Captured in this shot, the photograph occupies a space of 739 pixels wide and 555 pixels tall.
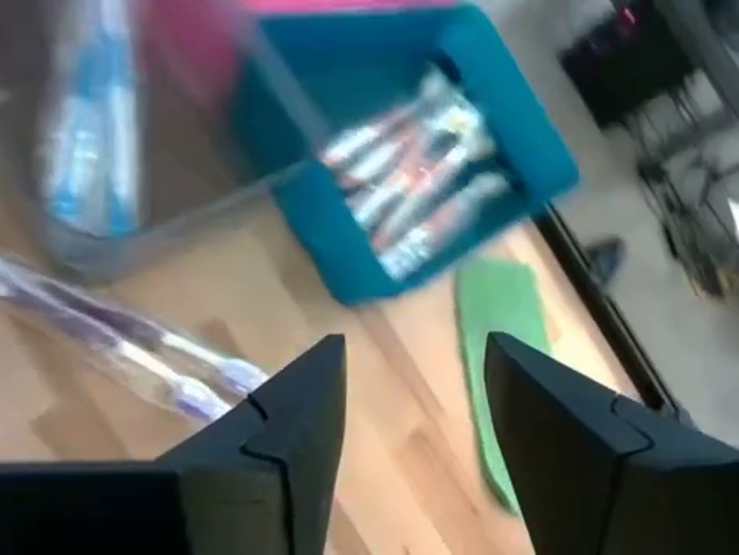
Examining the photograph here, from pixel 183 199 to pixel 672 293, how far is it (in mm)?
2621

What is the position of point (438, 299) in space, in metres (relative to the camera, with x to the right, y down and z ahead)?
(0.052, 0.017, 0.382)

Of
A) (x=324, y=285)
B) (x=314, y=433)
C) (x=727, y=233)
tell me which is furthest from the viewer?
(x=727, y=233)

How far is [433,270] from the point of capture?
32.8 cm

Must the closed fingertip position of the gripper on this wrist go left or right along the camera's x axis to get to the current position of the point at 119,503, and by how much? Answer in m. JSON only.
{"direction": "left", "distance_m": 0.030}

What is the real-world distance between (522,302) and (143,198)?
12.05 inches

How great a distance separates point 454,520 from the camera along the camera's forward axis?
0.32m

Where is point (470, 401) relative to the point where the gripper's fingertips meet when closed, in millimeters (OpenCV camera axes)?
(61, 73, 255)

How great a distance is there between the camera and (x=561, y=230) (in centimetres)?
47.1

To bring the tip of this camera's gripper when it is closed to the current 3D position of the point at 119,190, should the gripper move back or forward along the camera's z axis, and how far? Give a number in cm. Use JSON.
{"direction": "forward", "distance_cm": 13.3}

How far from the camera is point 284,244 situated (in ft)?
1.07

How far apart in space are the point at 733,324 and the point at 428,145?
294.4cm

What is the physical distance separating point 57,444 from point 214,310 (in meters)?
0.10

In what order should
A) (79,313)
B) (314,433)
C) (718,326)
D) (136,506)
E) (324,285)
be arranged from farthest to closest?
(718,326) > (324,285) > (79,313) > (314,433) > (136,506)

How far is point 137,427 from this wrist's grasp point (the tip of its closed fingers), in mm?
193

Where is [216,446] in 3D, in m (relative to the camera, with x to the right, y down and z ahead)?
(-0.019, 0.021, 0.062)

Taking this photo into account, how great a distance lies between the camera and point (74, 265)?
0.24m

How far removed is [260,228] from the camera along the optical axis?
31.9 centimetres

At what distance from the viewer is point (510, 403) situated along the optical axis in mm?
90

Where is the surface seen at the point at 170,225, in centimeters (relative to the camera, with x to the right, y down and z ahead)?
(-11.3, -2.9, 28.5)

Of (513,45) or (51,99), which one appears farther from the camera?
(513,45)

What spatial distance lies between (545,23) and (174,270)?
2.88m

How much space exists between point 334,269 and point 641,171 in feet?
9.28

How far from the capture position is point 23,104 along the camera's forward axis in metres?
0.26

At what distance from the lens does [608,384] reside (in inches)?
18.07

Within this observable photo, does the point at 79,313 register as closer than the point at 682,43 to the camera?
Yes

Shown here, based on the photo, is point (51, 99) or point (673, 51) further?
point (673, 51)
